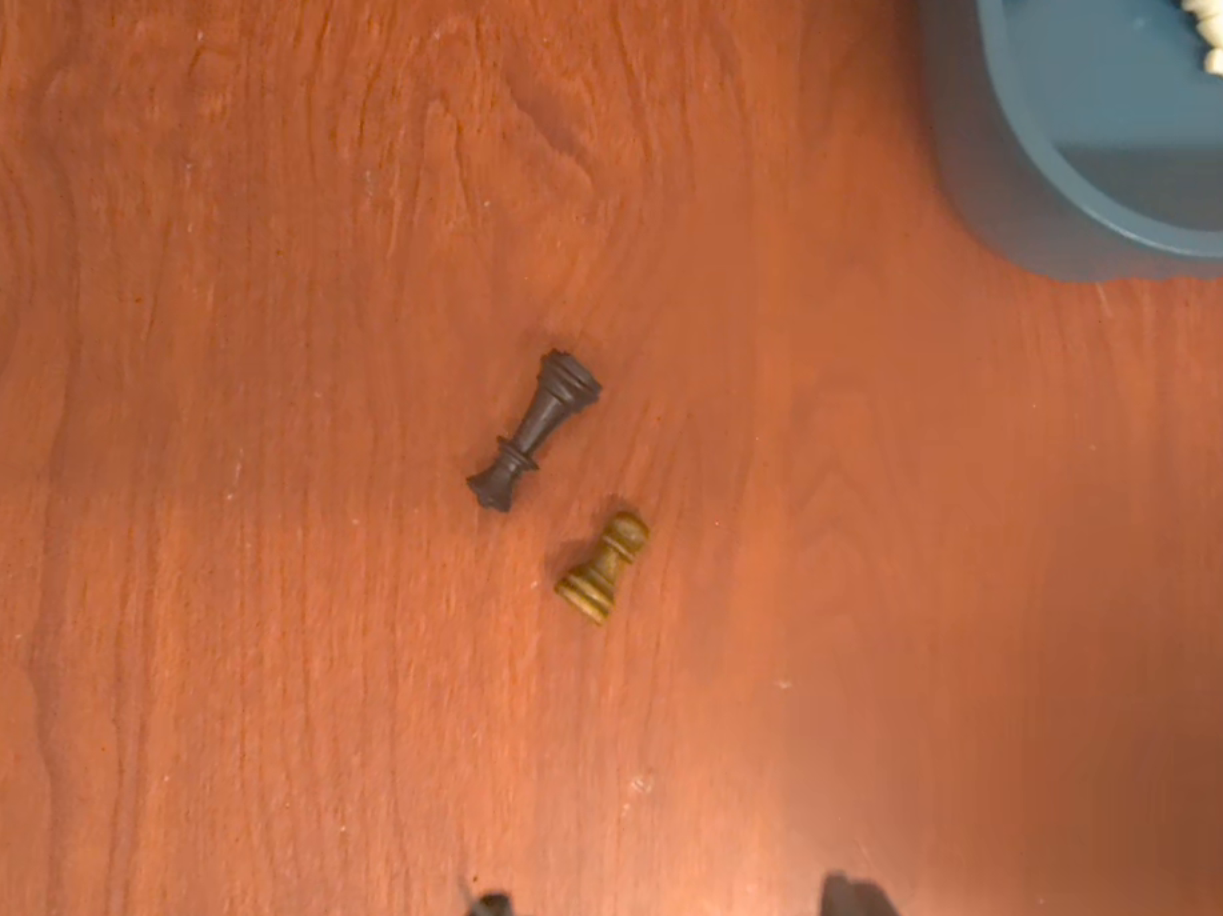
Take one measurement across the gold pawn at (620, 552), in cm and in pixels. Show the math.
Real size ≈ 2.7 cm
Endpoints: (578, 608), (644, 522)
Size in the image = √((644 − 578)² + (608 − 522)²) = 108 px
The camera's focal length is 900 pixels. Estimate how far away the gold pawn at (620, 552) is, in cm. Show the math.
Depth = focal length × real size ÷ size in the image = 900 × 2.7 ÷ 108 = 22.5 cm
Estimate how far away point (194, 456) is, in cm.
23.9
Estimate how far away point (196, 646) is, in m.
0.234
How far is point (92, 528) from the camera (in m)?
0.236
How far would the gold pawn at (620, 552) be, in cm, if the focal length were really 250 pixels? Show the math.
Depth = focal length × real size ÷ size in the image = 250 × 2.7 ÷ 108 = 6.2 cm
